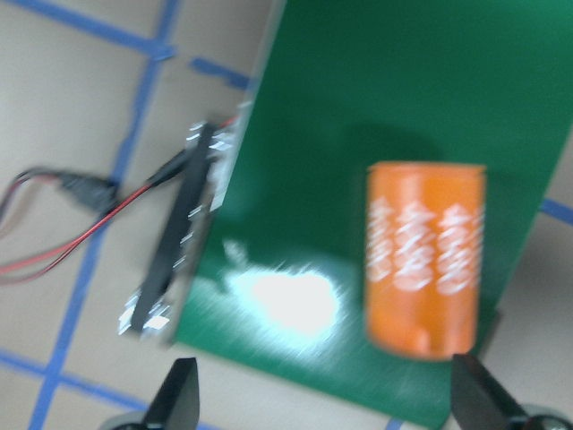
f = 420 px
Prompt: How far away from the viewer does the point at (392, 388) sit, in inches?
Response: about 8.6 inches

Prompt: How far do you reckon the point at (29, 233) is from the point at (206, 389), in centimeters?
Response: about 16.5 centimeters

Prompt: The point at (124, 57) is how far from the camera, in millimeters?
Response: about 271 millimeters

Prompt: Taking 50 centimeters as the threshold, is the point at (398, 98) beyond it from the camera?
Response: no

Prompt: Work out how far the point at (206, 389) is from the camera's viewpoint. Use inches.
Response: about 11.8 inches

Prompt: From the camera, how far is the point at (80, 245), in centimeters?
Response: about 28.7 centimeters

